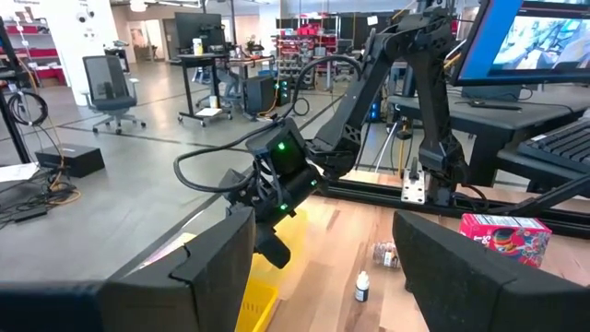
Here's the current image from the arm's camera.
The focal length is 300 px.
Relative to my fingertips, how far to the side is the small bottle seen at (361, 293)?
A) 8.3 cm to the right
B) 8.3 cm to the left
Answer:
A
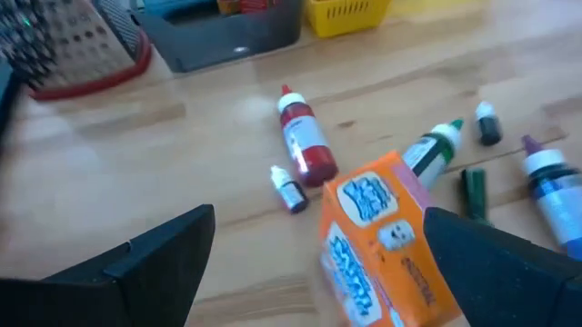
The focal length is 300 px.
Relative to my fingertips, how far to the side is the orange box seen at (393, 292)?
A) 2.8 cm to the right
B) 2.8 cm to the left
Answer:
A
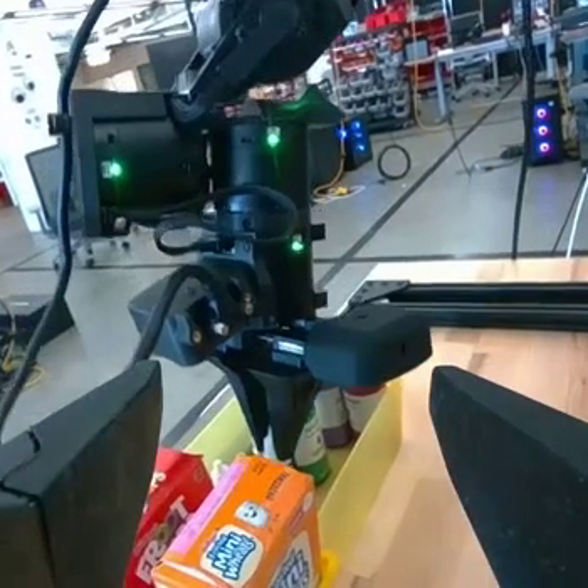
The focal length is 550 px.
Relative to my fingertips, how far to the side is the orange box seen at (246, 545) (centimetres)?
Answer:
1.1 cm to the left
